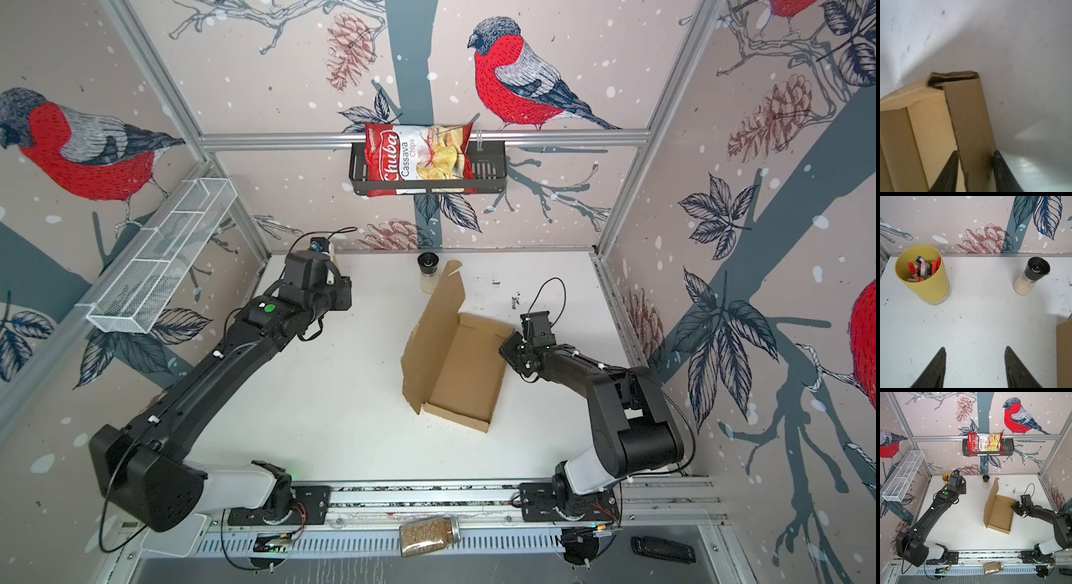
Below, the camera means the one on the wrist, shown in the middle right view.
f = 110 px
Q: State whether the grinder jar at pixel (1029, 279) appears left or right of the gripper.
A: right
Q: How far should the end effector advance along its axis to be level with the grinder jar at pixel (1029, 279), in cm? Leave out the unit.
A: 25.1
